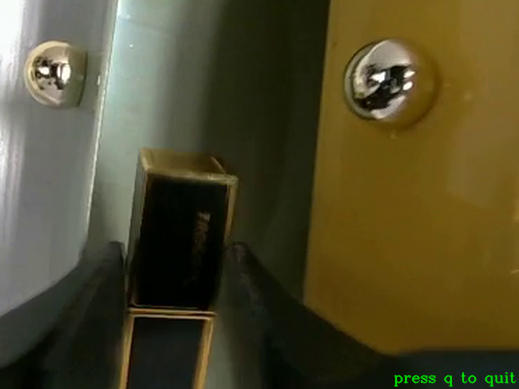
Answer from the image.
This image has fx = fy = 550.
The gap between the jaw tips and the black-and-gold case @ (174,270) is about 12 mm.
